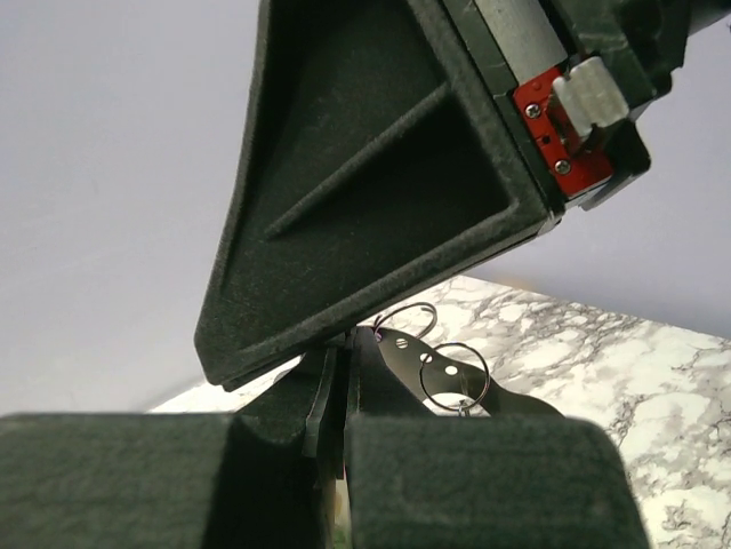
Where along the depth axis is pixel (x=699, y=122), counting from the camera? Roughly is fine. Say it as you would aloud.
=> Four hundred ninety-eight millimetres.
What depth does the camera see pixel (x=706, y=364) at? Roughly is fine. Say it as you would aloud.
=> Five hundred two millimetres.
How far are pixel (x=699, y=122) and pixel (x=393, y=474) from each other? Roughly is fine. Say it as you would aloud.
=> Six hundred twenty-five millimetres.
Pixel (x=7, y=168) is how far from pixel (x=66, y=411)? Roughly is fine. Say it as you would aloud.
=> Three hundred twenty-five millimetres.
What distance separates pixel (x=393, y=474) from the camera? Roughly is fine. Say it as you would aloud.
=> Thirty-one millimetres.
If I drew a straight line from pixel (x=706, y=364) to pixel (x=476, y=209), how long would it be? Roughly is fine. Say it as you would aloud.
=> Five hundred seventy-one millimetres.
